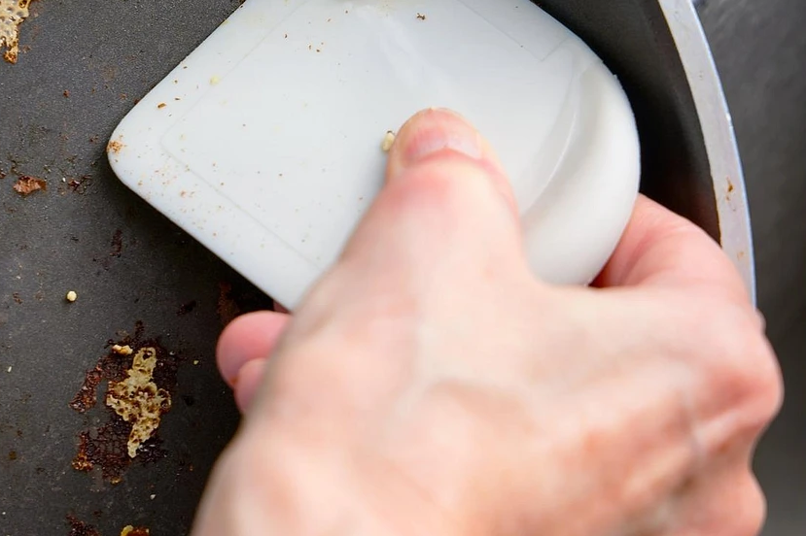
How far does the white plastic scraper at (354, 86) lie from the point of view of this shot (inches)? 9.1
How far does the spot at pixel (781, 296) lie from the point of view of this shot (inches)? 10.7
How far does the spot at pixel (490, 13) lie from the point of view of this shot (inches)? 9.1
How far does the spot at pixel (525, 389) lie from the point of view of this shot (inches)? 6.8
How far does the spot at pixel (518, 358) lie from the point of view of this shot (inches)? 6.8
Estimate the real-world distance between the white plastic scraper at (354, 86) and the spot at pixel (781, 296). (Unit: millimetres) 105
